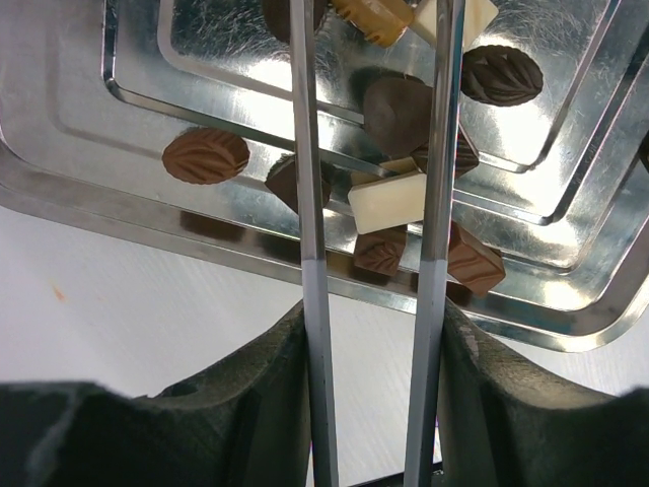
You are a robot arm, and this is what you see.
Would you say the tray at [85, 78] is left or right of the gripper? Use a full sentence.
Relative to the end effector, the tray falls on the left.
How much approach distance remains between the fingertips and the tray? Use a full sentence.
In the gripper's forward direction, the gap from the tips to the tray measures 3.8 inches.
Check whether the brown chocolate at [205, 157] sits less than 2 inches away from the jaw tips. (yes/no)
No
